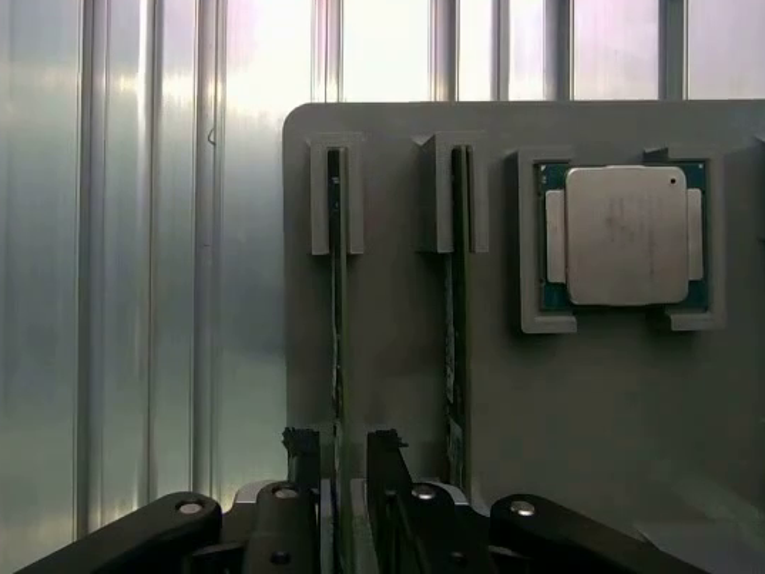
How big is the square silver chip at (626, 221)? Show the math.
True span ≈ 4.3 cm
Endpoints: (625, 165), (628, 305)
Apparent span = √((628 − 625)² + (305 − 165)²) = 140 px
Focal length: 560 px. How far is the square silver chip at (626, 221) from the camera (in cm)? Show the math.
Depth = focal length × true span / apparent span = 560 × 4.3 / 140 = 17.2 cm
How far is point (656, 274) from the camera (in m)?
0.17
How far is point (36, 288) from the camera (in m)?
0.19
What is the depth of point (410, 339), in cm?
18.3
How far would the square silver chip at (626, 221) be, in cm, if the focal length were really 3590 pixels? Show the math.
Depth = focal length × true span / apparent span = 3590 × 4.3 / 140 = 110.3 cm
